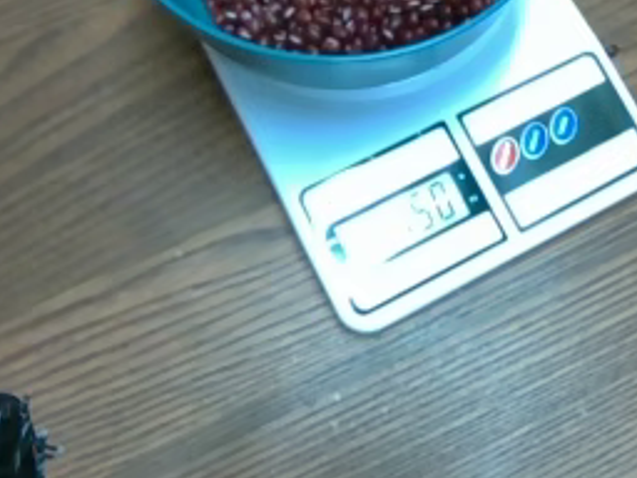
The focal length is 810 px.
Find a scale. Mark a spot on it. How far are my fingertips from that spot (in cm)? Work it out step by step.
Where the fingertips would meet: pixel (425, 442), depth ~ 9.5 cm
Scale: pixel (439, 168), depth ~ 33.2 cm
Forward = object depth - fingertip depth = 33.2 - 9.5 = 23.7 cm
Right of the fingertips ~ 0.3 cm
Down from the fingertips ~ -2.9 cm
Straight-line distance = sqrt(forward**2 + right**2 + down**2) = sqrt(23.7**2 + 0.3**2 + (-2.9)**2) = 23.9 cm
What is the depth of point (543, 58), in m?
0.349
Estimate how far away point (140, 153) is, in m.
0.348
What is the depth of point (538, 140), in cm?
34.0
